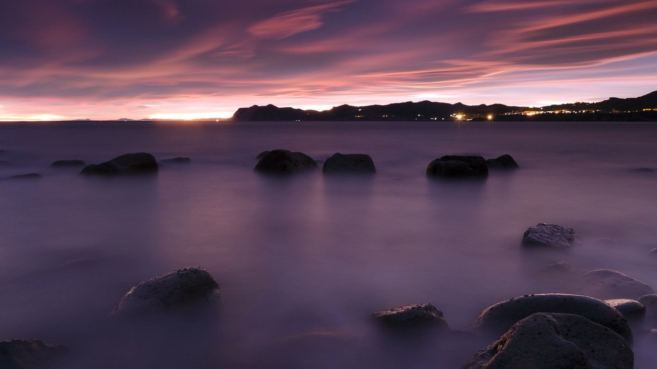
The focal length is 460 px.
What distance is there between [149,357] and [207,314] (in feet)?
2.51

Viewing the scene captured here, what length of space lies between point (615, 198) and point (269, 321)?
10338 mm

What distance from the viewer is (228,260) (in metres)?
6.08

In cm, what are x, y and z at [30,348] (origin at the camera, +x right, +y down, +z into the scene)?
(-213, 117, 312)

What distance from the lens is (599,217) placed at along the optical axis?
889 centimetres

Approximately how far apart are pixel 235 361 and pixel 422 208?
721cm

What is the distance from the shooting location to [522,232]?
24.9 ft

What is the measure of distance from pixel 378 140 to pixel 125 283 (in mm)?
41142

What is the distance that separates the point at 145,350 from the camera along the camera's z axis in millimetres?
3415

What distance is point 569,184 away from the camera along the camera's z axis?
14204mm

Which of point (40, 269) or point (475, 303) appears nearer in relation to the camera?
point (475, 303)

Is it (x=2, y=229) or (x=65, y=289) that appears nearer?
(x=65, y=289)

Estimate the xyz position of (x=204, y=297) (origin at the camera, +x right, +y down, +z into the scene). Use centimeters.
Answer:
(-118, 108, 421)

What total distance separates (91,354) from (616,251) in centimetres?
639

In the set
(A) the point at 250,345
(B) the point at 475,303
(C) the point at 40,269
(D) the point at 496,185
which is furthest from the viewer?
(D) the point at 496,185

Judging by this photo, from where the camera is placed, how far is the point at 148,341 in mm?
3544

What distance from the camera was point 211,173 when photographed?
1706 cm

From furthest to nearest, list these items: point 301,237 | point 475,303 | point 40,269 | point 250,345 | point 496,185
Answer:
point 496,185
point 301,237
point 40,269
point 475,303
point 250,345

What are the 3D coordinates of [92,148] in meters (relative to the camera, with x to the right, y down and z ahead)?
(-17.50, -2.61, 33.57)

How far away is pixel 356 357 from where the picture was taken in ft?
11.1

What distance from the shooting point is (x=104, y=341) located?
3544 millimetres

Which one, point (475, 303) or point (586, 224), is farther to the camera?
point (586, 224)

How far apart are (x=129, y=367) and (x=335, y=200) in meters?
7.82
